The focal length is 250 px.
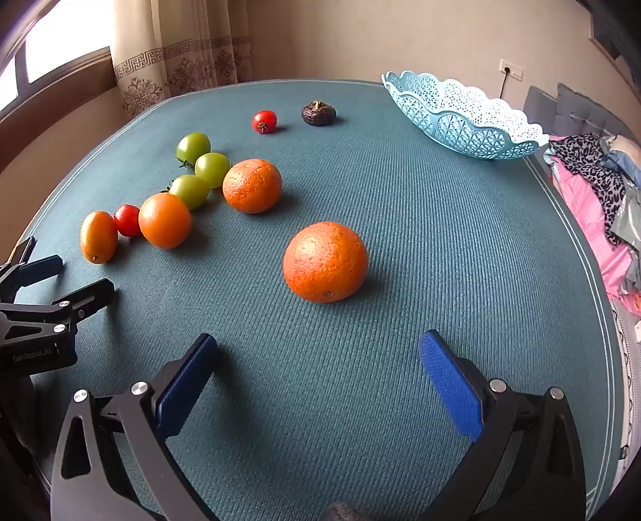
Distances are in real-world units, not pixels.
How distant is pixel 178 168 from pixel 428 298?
249 millimetres

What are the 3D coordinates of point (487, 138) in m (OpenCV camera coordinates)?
(0.150, -0.112, 0.158)

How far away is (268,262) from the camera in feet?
0.464

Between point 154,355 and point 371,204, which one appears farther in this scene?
point 371,204

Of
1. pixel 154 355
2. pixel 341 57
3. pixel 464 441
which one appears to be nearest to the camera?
pixel 464 441

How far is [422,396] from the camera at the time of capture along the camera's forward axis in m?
0.095

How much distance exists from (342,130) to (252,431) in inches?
10.96

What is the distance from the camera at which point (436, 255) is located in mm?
140

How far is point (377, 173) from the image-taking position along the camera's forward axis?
191mm

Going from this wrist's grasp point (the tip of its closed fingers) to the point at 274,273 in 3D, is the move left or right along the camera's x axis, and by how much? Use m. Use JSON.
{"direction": "left", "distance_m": 0.025}

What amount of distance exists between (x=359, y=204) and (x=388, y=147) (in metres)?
0.101

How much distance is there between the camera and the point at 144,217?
128 millimetres

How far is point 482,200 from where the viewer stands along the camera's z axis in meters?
0.170

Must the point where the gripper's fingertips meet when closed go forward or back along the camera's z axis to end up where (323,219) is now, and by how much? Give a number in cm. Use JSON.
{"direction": "forward", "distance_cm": 3.1}

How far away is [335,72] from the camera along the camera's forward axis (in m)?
1.096

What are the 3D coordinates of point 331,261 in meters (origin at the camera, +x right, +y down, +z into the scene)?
(0.005, -0.001, 0.099)

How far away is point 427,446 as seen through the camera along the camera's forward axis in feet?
0.262

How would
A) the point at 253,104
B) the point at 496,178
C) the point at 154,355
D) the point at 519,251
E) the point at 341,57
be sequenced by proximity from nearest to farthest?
the point at 154,355 < the point at 519,251 < the point at 496,178 < the point at 253,104 < the point at 341,57

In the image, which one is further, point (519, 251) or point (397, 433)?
point (519, 251)

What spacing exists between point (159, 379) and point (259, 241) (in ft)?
0.332

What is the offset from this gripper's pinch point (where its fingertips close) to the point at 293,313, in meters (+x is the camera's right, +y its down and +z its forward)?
(-0.013, -0.012, -0.007)

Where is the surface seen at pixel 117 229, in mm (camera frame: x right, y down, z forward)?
(-156, -27, 143)

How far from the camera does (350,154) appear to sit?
211mm

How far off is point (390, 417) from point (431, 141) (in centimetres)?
27.3

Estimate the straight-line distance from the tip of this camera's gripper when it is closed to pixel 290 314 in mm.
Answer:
20

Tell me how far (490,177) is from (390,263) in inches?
6.62

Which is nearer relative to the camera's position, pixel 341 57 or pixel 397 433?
pixel 397 433
